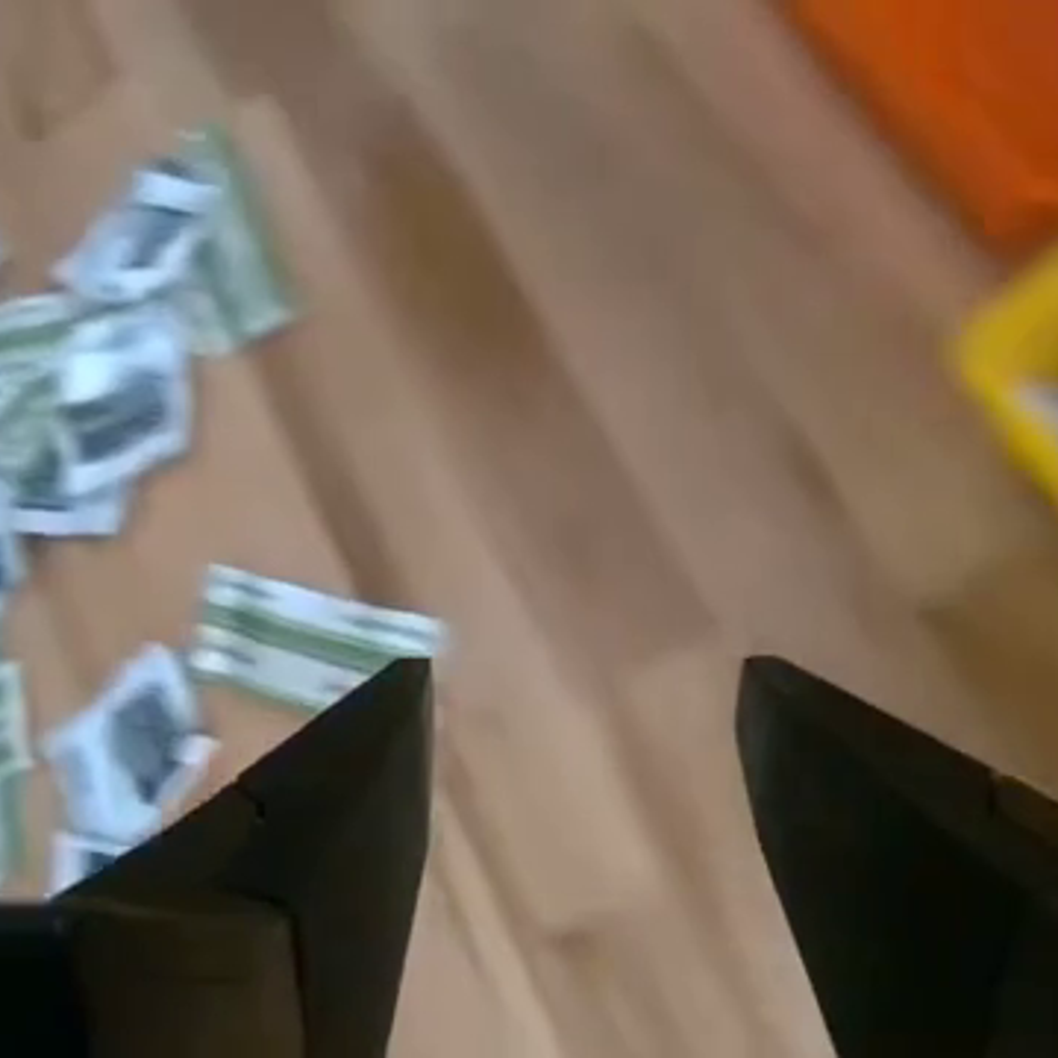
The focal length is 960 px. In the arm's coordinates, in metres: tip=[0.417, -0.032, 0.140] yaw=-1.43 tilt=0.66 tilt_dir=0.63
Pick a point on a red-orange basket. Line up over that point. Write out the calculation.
Red-orange basket: pixel (1041, 92)
Where the gripper would land: (742, 713)
Gap right in the image ≈ 0.084 m
Gap up in the image ≈ 0.156 m
Image right, in the arm's axes = (cos(yaw), sin(yaw)) = (cos(-1.43), sin(-1.43)) = (0.140, -0.990)
Image up, in the arm's axes = (-sin(yaw), cos(yaw)) = (0.990, 0.140)
Move = gap right × image right + gap up × image up = 0.084 × (0.140, -0.990) + 0.156 × (0.990, 0.140) = (0.166, -0.061) m
Goal = tip + move = (0.417, -0.032) + (0.166, -0.061) = (0.583, -0.093) m
Distance to move = √(0.166² + (-0.061)²) = 0.177 m
Already lined up (within 0.02 m)? 0.177 ≥ 0.02, so no
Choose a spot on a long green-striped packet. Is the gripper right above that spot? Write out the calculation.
Long green-striped packet: pixel (298, 645)
Where the gripper would land: (742, 713)
Gap right in the image ≈ -0.125 m
Gap up in the image ≈ 0.020 m
Image right, in the arm's axes = (cos(yaw), sin(yaw)) = (cos(-1.43), sin(-1.43)) = (0.140, -0.990)
Image up, in the arm's axes = (-sin(yaw), cos(yaw)) = (0.990, 0.140)
Move = gap right × image right + gap up × image up = -0.125 × (0.140, -0.990) + 0.020 × (0.990, 0.140) = (0.002, 0.127) m
Goal = tip + move = (0.417, -0.032) + (0.002, 0.127) = (0.419, 0.095) m
Distance to move = √(0.002² + 0.127²) = 0.127 m
Lined up (within 0.02 m)? 0.127 ≥ 0.02, so no
